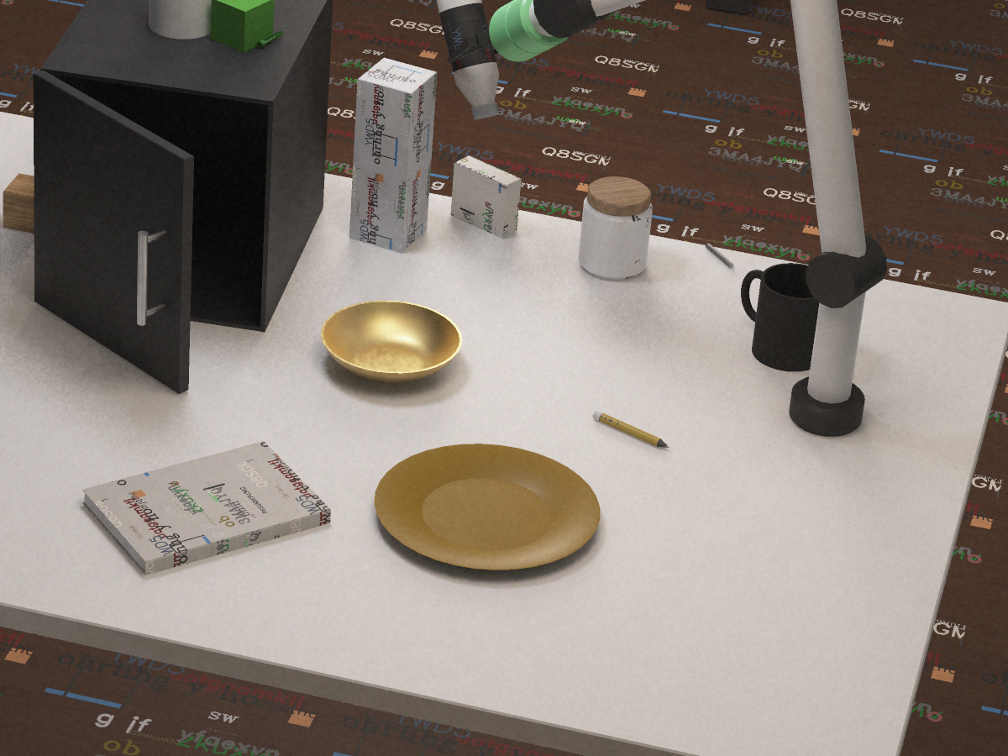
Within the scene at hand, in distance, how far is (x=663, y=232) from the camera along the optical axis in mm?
5474

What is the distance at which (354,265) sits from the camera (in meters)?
3.818

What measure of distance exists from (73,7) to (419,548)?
9.784 ft

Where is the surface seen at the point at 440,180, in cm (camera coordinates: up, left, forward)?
(34.2, 11.0, 557.8)

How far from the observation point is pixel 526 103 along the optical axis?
5853mm

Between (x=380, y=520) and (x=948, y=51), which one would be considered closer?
(x=380, y=520)

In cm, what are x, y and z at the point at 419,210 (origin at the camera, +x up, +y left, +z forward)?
(20.1, 10.1, 386.5)

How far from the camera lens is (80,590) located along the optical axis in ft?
10.566

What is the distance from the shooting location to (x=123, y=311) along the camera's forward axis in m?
3.565

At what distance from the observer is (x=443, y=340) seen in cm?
364.7

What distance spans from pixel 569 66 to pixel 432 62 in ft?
0.843

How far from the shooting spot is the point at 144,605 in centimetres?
320.6

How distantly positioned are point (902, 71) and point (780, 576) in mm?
2898

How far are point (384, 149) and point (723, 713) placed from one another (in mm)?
963

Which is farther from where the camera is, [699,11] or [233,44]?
[699,11]

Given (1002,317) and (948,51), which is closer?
(1002,317)

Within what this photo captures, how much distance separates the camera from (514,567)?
328.2 centimetres
